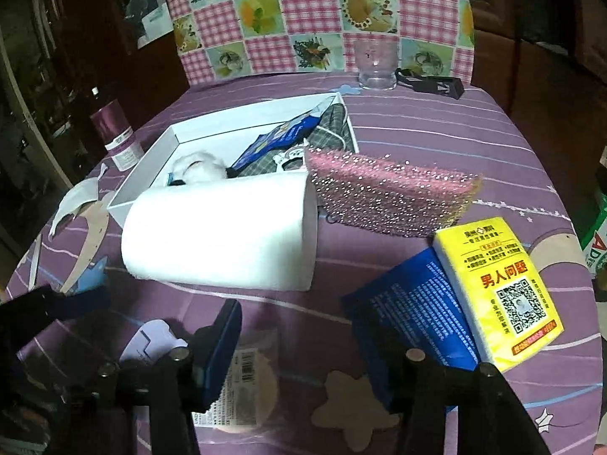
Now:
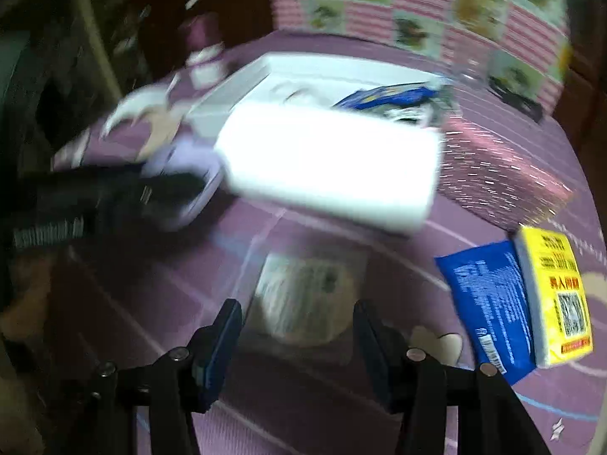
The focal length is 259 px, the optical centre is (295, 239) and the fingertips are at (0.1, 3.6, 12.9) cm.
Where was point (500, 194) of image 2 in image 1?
[395, 210]
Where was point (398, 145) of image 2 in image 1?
[262, 200]
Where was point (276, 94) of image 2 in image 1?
[176, 170]
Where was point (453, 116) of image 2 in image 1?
[315, 151]
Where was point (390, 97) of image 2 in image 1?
[278, 139]
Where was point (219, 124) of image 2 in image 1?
[124, 218]
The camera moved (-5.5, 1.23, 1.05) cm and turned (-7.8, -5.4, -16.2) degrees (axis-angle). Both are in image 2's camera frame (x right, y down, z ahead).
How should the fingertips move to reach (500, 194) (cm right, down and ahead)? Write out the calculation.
Same point in image 1: (395, 210)
Lens distortion: too large to triangulate
Depth ≈ 12.9 cm
Right of the camera ≈ 13.5 cm
Down from the camera ≈ -3.0 cm
Offset = (right, down, depth) − fingertips = (13.5, -3.0, 12.9) − (0.1, 3.6, 12.9) = (13.4, -6.6, 0.0) cm
Between the fingers? no
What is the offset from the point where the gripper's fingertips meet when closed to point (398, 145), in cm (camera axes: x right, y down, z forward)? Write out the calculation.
Same point in image 1: (262, 200)
Lens distortion: too large to triangulate
Depth ≈ 12.8 cm
Right of the camera ≈ 5.7 cm
Down from the camera ≈ -5.2 cm
Offset = (right, down, depth) − fingertips = (5.7, -5.2, 12.8) − (0.1, 3.6, 12.9) = (5.6, -8.8, -0.1) cm
Between the fingers? no
